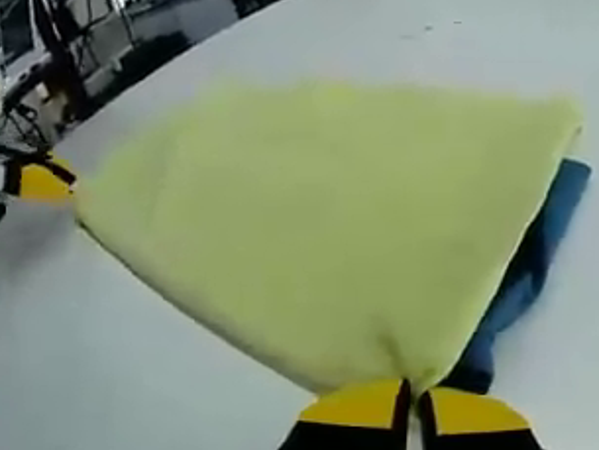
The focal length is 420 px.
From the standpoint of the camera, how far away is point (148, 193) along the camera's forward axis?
308 millimetres

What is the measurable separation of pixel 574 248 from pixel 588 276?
0.017 m

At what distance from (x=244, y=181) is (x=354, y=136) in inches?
2.99

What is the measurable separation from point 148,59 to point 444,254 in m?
2.691

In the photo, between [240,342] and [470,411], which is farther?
[240,342]

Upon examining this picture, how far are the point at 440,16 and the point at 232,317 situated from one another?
1.411 ft

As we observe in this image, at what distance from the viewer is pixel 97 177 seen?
0.376 m

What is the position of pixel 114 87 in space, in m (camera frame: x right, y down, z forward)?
(-1.981, -1.333, 3.834)

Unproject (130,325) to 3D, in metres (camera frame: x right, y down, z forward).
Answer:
(-0.099, 0.057, 0.219)

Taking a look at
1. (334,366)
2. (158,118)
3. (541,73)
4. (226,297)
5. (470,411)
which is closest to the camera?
(470,411)

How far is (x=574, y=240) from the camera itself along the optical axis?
0.156 meters

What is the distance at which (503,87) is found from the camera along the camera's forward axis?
269 mm

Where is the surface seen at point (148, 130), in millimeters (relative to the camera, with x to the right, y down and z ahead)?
(-168, -96, 422)

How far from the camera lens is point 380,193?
0.206m

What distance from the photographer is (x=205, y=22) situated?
2116 mm

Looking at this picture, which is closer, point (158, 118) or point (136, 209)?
point (136, 209)

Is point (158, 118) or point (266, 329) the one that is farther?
point (158, 118)

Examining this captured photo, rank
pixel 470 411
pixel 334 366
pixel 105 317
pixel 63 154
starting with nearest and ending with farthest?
pixel 470 411 → pixel 334 366 → pixel 105 317 → pixel 63 154

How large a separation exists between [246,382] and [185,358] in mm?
38

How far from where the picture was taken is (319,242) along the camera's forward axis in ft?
0.650

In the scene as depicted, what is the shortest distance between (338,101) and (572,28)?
264mm

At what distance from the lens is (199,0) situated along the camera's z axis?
6.660 feet

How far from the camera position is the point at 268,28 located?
0.633 meters
